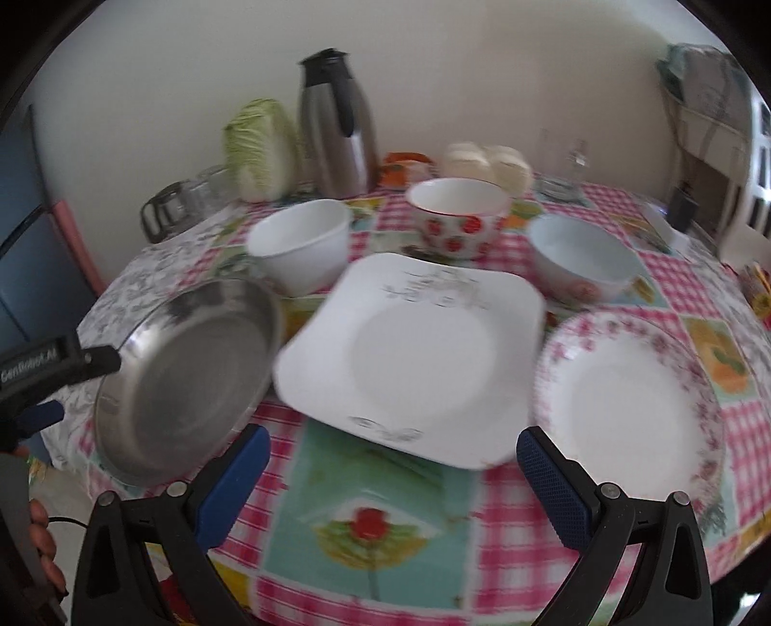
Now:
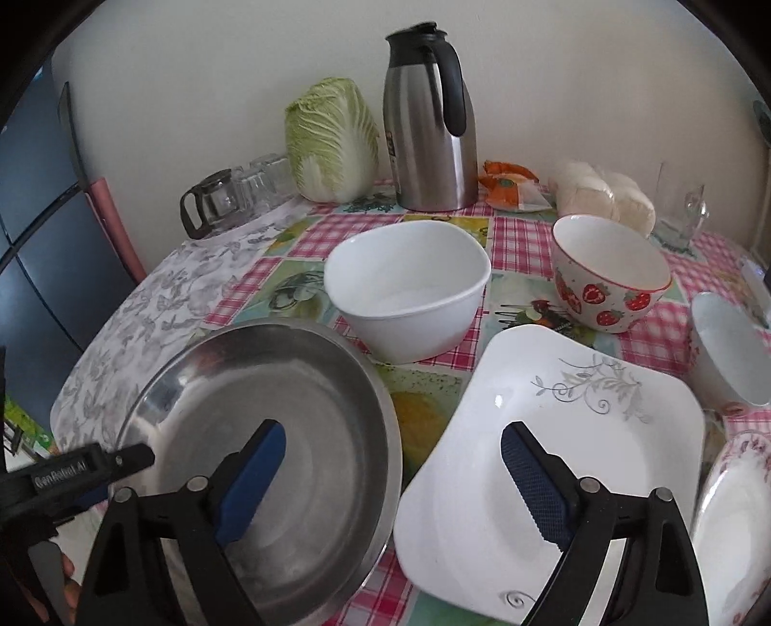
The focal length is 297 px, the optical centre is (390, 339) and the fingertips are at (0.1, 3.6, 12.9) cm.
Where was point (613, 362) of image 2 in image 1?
[450, 269]
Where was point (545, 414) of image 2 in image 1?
[396, 310]
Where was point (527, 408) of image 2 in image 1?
[380, 307]
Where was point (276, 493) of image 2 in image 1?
[214, 384]
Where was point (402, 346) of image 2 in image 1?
[297, 281]
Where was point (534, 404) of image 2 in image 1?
[386, 304]
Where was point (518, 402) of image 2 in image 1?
[373, 303]
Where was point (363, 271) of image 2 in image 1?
[275, 240]
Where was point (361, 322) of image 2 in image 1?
[265, 262]
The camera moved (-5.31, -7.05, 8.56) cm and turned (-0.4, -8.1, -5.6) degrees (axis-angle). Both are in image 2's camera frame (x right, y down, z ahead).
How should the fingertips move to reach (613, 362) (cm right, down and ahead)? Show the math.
In image 1: (450, 269)
Lens distortion: too large to triangulate
Depth ≈ 15.3 cm
Right of the camera ≈ 14.5 cm
Down from the camera ≈ 1.5 cm
Offset = (right, down, depth) - fingertips = (14.5, 1.5, 15.3) - (0.1, 3.6, 12.9) = (14.4, -2.1, 2.4) cm
Between the fingers? no
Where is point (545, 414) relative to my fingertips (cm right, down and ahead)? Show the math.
In image 1: (396, 310)
Lens distortion: too large to triangulate
Depth ≈ 16.1 cm
Right of the camera ≈ 9.6 cm
Down from the camera ≈ 4.6 cm
Offset = (right, down, depth) - fingertips = (9.6, 4.6, 16.1) - (0.1, 3.6, 12.9) = (9.5, 1.0, 3.2) cm
Between the fingers? no
